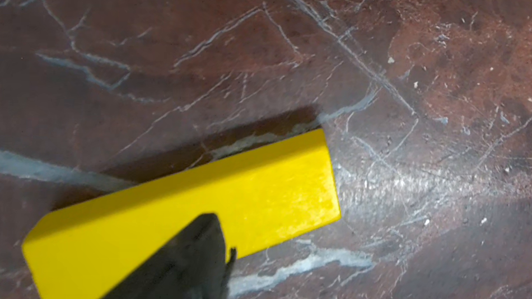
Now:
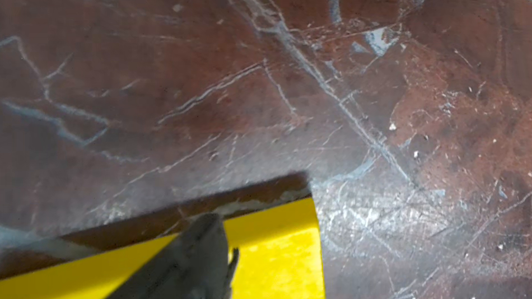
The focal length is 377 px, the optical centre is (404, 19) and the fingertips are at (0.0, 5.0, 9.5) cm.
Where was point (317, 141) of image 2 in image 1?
[321, 77]
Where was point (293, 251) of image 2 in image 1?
[306, 172]
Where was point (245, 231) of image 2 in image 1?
[262, 159]
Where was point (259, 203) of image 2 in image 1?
[274, 136]
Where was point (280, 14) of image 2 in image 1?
out of view
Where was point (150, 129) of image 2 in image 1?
[168, 72]
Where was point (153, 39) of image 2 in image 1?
out of view
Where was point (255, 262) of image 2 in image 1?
[272, 182]
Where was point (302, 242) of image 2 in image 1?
[314, 164]
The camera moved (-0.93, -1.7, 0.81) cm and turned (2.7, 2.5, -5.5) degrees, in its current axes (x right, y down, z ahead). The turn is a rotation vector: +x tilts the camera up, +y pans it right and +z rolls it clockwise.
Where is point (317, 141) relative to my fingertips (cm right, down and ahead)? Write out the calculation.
In image 1: (321, 77)
Lens distortion: small
Without the rotation = (321, 77) rotated by (-2.7, -2.5, 5.5) degrees = (297, 87)
Disparity in y = 87 - 141 = -54 px
Pixels from centre = 87 - 19 = 68 px
Depth = (focal length * move down - pixels from centre * move ahead) / disparity = (377 * (-1.7) - 68 * 0.81) / (-54) = (-640.9 - 55.08) / (-54) = -695.98 / (-54) = 12.9 cm
Right of the camera ~ -3.0 cm
Down from the camera ~ 3.9 cm
From the fingertips = (right, down, depth) - fingertips = (-3.0, 3.9, 12.9) - (0.0, 5.0, 9.5) = (-3.0, -1.1, 3.4) cm
Between the fingers? no
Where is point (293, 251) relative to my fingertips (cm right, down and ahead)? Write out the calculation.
In image 1: (306, 172)
Lens distortion: small
Without the rotation = (306, 172) rotated by (-2.7, -2.5, 5.5) degrees = (270, 184)
Disparity in y = 184 - 251 = -67 px
Pixels from centre = 184 - 19 = 165 px
Depth = (focal length * move down - pixels from centre * move ahead) / disparity = (377 * (-1.7) - 165 * 0.81) / (-67) = (-640.9 - 133.65) / (-67) = -774.55 / (-67) = 11.6 cm
Right of the camera ~ -3.4 cm
Down from the camera ~ 6.7 cm
From the fingertips = (right, down, depth) - fingertips = (-3.4, 6.7, 11.6) - (0.0, 5.0, 9.5) = (-3.4, 1.7, 2.1) cm
Between the fingers? no
